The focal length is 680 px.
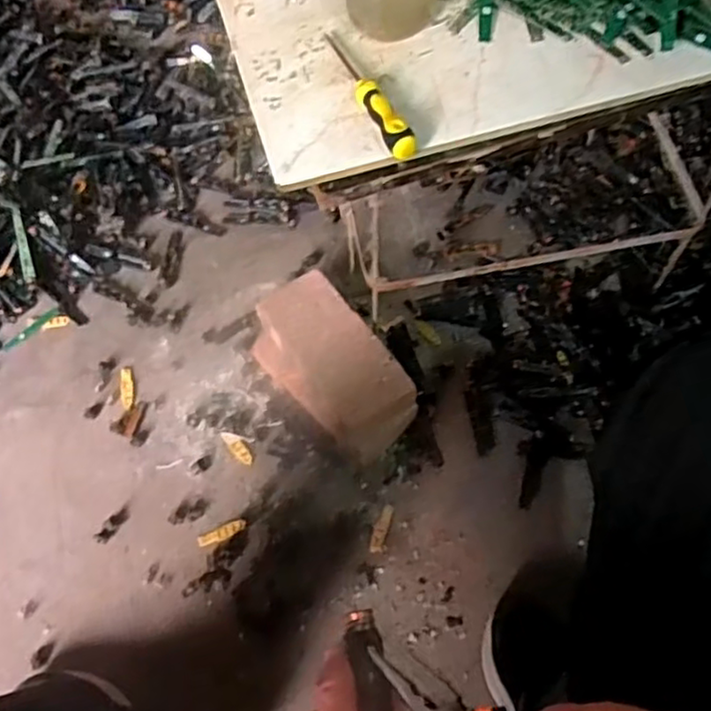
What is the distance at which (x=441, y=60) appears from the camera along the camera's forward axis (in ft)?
1.820

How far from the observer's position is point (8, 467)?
2.800 ft

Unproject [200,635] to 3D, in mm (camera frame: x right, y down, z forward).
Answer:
(-172, 312, 759)

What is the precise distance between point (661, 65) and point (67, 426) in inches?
30.27

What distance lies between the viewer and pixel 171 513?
0.824 metres

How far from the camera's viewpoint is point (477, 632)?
2.458 ft

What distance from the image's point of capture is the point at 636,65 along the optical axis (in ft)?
1.780

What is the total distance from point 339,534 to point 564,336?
1.248ft

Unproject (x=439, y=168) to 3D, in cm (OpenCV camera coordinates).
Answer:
(6.6, -14.5, 53.1)

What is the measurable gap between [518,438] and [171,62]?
82.1 centimetres

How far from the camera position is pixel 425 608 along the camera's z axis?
764mm

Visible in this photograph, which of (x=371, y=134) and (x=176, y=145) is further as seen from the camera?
(x=176, y=145)

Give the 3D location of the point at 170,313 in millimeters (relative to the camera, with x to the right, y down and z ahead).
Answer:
(-257, -58, 949)

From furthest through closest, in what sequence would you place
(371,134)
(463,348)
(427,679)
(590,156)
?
(590,156), (463,348), (371,134), (427,679)

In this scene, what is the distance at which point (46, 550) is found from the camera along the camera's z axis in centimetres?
80.9

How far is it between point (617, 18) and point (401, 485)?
53.7 centimetres

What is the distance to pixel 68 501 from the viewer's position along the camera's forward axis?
834 millimetres

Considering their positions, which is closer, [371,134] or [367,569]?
[371,134]

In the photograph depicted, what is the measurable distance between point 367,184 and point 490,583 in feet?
1.603

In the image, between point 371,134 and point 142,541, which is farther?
point 142,541

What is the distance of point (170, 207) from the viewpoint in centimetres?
101.9

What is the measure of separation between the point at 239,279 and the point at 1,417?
1.183 ft

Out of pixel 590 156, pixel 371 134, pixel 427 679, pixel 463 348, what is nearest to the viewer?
pixel 427 679
